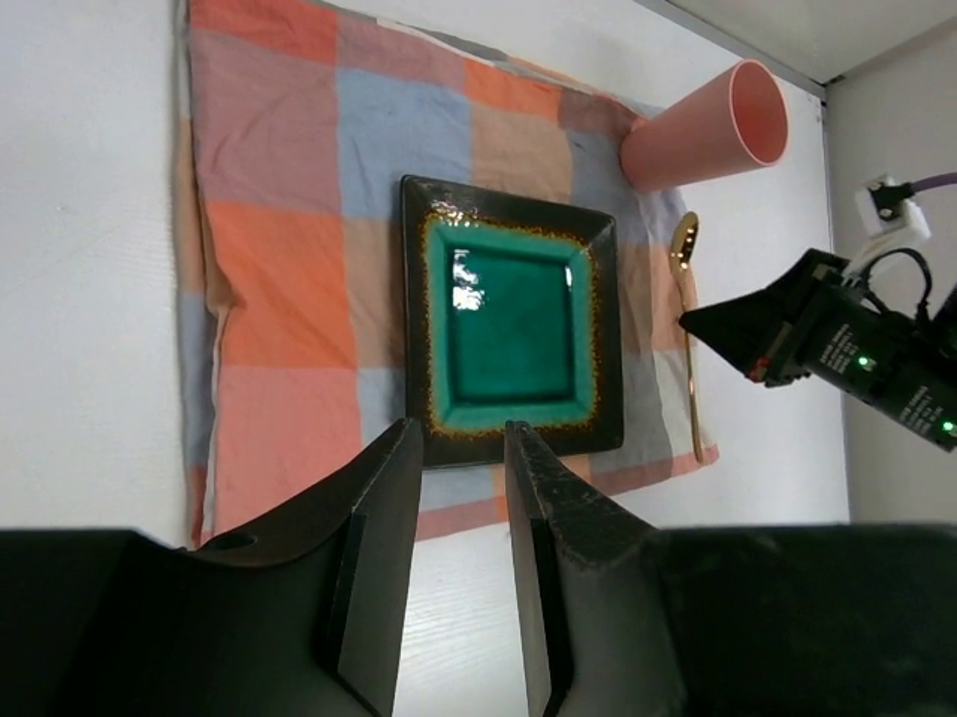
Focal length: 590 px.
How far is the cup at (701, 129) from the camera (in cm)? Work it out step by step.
Real span: about 7.2 cm
Edge pixels: (693, 92), (712, 178)
Apparent span = sqrt((712 - 693)^2 + (178 - 92)^2) = 88 px
Distance = focal length * real span / apparent span = 590 * 7.2 / 88 = 48.3 cm
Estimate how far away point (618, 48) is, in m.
0.571
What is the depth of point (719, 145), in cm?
46.8
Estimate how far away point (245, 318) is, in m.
0.345
